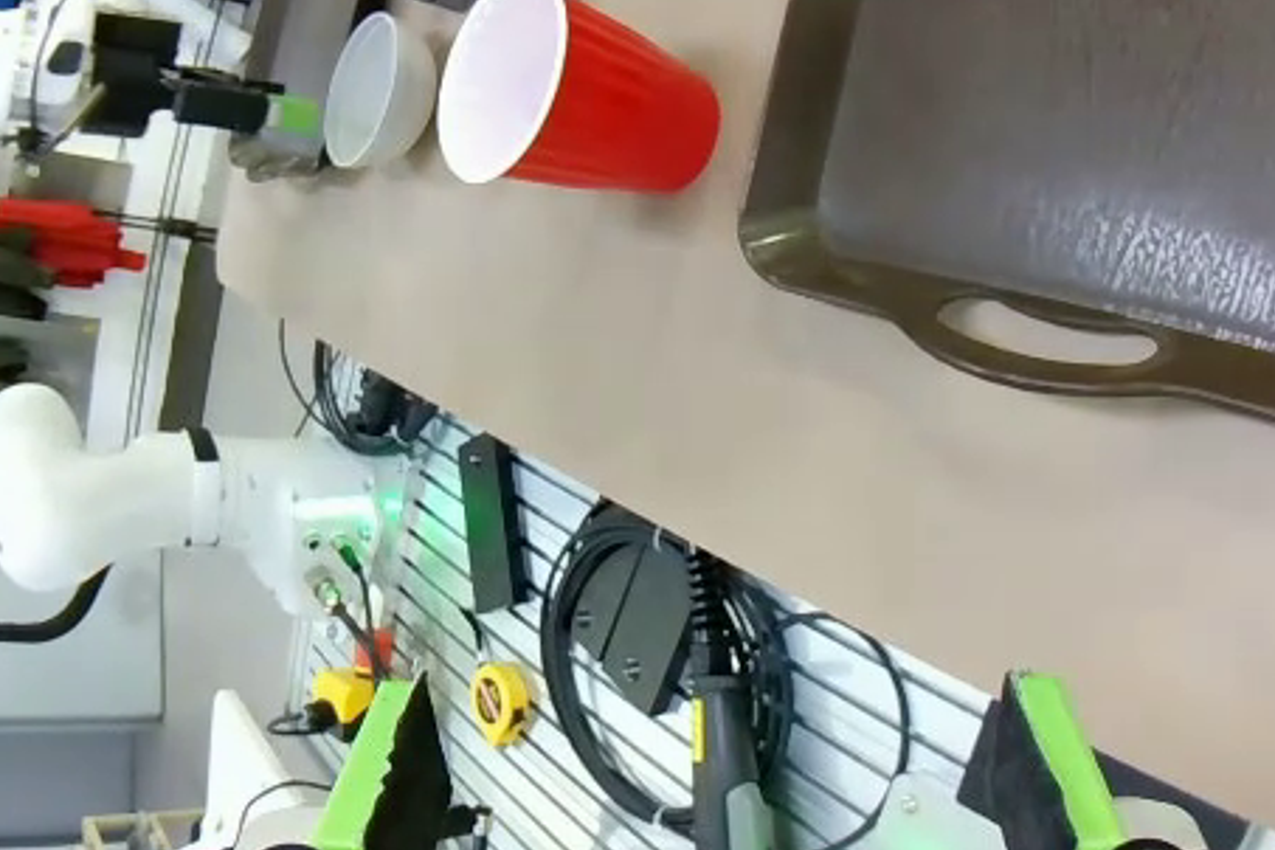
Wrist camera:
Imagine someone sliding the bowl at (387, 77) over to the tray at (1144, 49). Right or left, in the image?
right
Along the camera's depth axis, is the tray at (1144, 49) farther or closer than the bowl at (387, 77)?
closer
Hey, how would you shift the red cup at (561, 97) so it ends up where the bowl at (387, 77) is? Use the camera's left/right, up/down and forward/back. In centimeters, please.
left: 16.7, up: 10.9, forward: 27.8
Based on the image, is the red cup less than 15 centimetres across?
Yes
